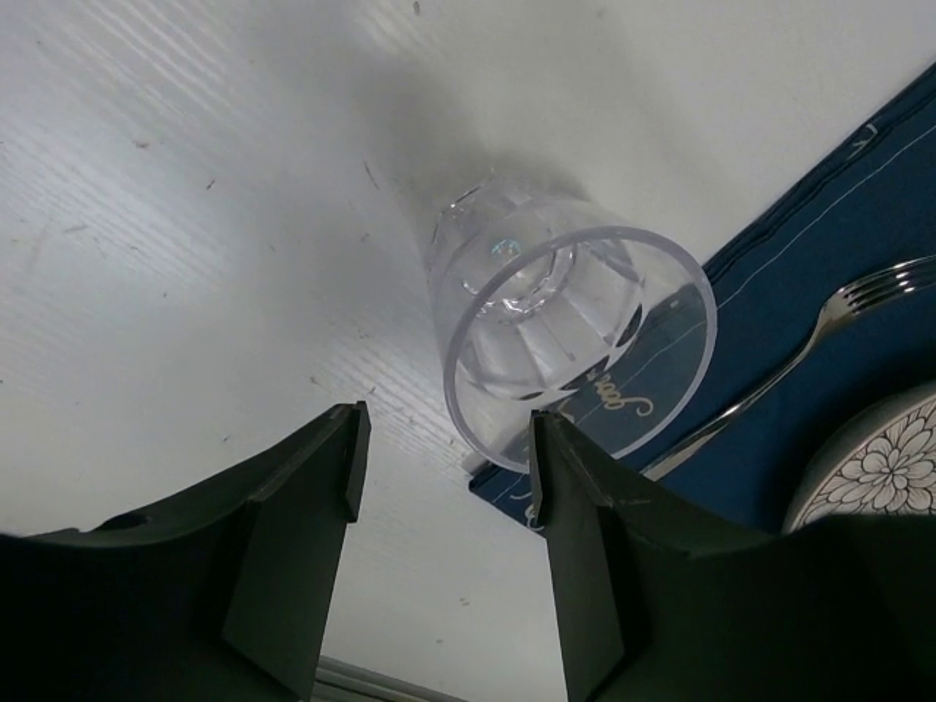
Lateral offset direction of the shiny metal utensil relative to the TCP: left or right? Easy: right.
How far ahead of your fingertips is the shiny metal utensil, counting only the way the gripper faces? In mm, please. 132 millimetres or so.
